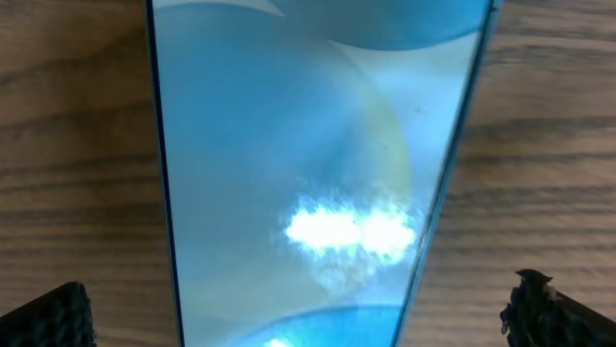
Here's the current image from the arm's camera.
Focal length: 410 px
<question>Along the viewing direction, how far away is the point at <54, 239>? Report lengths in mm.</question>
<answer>Around 132 millimeters.</answer>
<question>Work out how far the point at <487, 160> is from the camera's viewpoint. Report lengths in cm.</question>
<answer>It's 11.2 centimeters away.</answer>
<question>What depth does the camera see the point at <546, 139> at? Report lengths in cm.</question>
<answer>10.9 centimeters from the camera.</answer>
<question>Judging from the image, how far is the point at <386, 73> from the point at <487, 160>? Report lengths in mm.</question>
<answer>Just about 41 millimeters.</answer>
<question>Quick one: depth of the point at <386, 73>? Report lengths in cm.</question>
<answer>Estimated at 9.3 centimeters.</answer>
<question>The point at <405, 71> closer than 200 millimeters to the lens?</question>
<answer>Yes.</answer>
